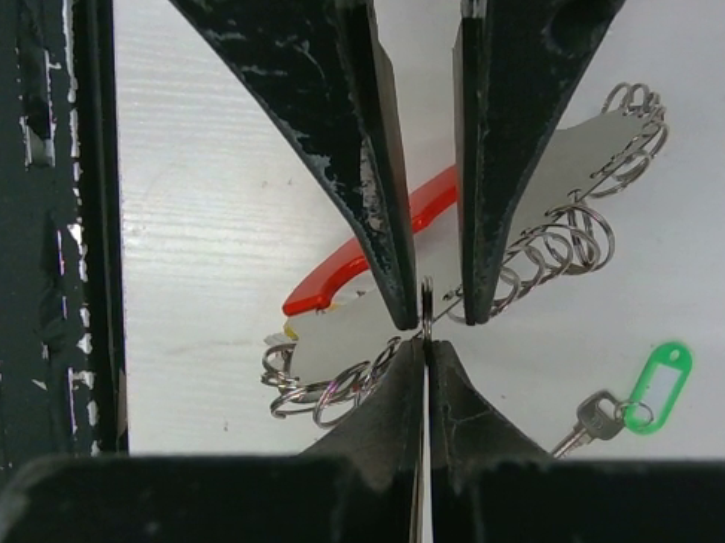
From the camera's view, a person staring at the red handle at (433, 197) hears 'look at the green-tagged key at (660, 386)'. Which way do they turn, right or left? Right.
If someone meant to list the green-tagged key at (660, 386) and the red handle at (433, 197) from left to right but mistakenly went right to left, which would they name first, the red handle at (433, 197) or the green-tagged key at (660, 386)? The green-tagged key.
